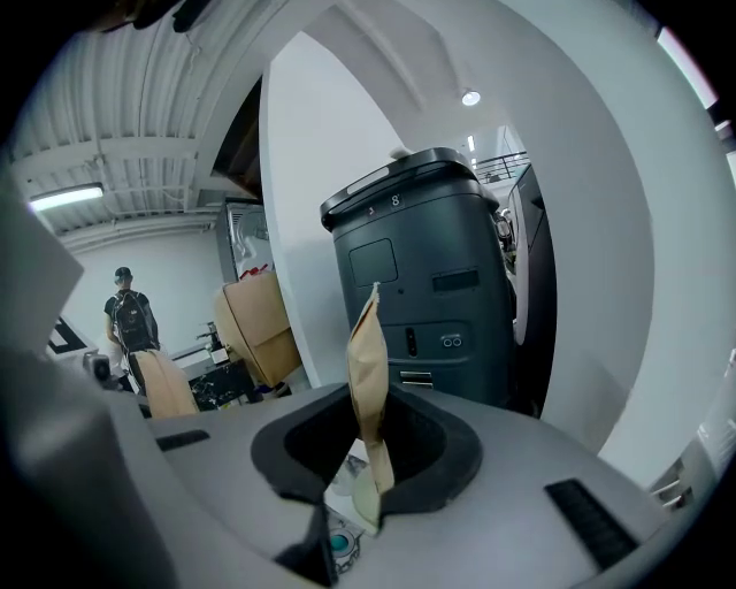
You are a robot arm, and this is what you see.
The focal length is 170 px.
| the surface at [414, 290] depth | 45.5 centimetres |
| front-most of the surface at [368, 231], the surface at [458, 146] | the surface at [368, 231] |
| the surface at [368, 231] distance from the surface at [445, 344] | 38.7 centimetres |
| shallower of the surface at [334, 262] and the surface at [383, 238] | the surface at [383, 238] |
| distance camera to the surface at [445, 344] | 44.1 centimetres |
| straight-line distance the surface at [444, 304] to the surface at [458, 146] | 586.5 centimetres |
